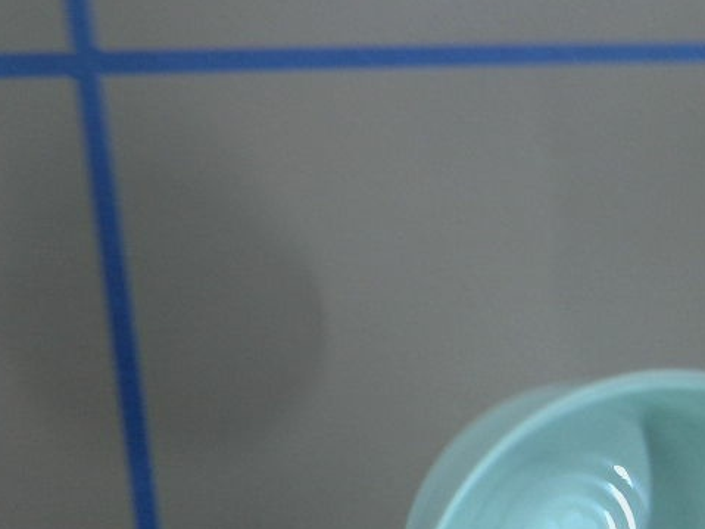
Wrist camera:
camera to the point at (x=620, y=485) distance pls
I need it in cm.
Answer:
20.6
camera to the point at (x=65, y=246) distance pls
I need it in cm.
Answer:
28.7
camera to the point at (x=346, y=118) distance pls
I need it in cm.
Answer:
31.3
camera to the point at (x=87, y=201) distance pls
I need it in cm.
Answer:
29.0
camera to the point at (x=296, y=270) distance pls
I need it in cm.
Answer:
30.9
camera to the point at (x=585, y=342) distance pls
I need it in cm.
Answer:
34.6
